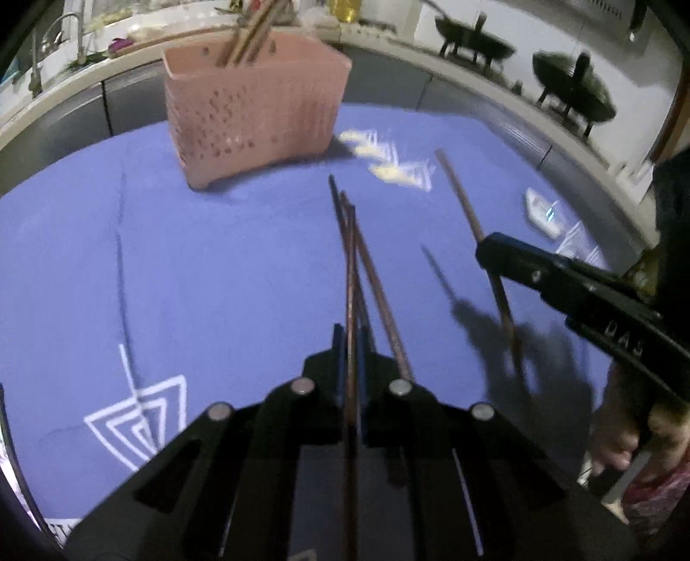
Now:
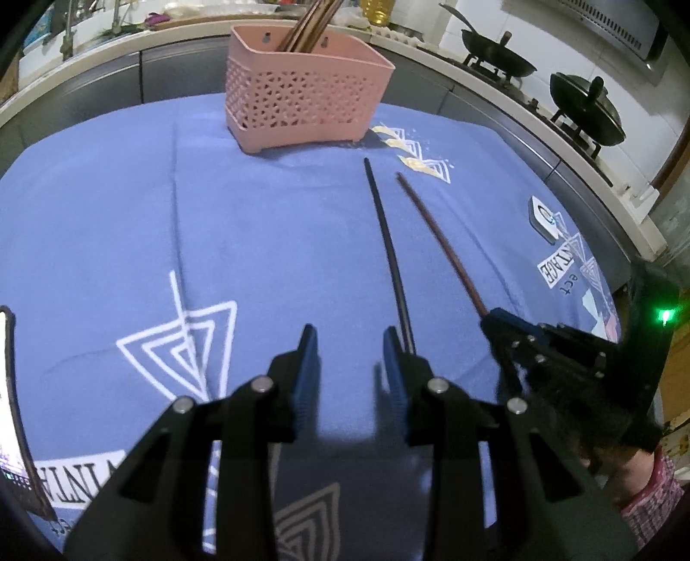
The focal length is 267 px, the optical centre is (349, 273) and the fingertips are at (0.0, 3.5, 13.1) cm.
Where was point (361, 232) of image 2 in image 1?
[323, 272]
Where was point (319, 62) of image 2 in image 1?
[265, 72]
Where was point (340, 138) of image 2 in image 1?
[300, 155]
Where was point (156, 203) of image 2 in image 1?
[103, 263]
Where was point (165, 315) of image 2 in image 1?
[121, 392]
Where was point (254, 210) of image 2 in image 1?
[200, 259]
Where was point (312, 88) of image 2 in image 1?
[259, 103]
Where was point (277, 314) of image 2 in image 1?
[230, 387]
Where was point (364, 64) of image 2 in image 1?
[318, 66]
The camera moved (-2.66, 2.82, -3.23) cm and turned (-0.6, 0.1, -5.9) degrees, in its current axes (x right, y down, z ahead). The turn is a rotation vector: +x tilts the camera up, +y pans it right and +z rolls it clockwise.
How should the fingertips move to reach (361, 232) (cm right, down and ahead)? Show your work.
Same point in image 1: (323, 272)
Lens distortion: small
Without the rotation = (323, 272) rotated by (0.6, -0.1, 5.9) degrees = (323, 267)
Shift in x = 323 − 361 = -38 px
Pixels from centre = 323 − 349 = -26 px
Depth = (focal length × move right − pixels from centre × move ahead) / shift = (267 × (-2.66) − (-26) × (-3.23)) / (-38) = (-710.22 − 83.98) / (-38) = -794.2 / (-38) = 20.9 cm
Right of the camera = (x − centre x) × depth / focal length = (361 − 349) × 20.9 / 267 = 0.9 cm
Down from the camera = (y − centre y) × depth / focal length = (232 − 273) × 20.9 / 267 = -3.2 cm
From the fingertips = (right, down, depth) − fingertips = (0.9, -3.2, 20.9) − (0.0, 3.5, 13.1) = (0.9, -6.7, 7.8) cm
Between the fingers? no
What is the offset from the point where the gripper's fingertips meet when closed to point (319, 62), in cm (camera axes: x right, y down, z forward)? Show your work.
Same point in image 1: (265, 72)
Lens distortion: too large to triangulate
Depth ≈ 17.7 cm
Right of the camera ≈ -2.6 cm
Down from the camera ≈ -18.3 cm
From the fingertips = (right, down, depth) − fingertips = (-2.6, -18.3, 17.7) − (0.0, 3.5, 13.1) = (-2.6, -21.8, 4.6) cm
Between the fingers? no
